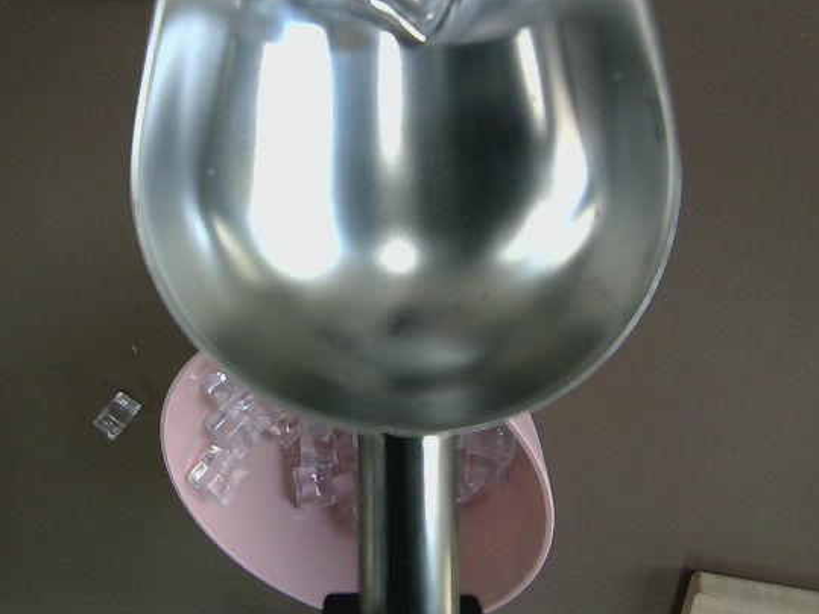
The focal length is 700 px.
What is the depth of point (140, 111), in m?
0.143
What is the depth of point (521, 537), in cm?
34.9
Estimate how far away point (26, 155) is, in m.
0.433
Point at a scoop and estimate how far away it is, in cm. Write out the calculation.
Pixel: (407, 192)
Edge pixels: (143, 252), (669, 252)
Size in pixels = 669 - 143 = 526 px
Actual size ≈ 10.3 cm
Depth = focal length × actual size / size in pixels = 700 × 10.3 / 526 = 13.7 cm
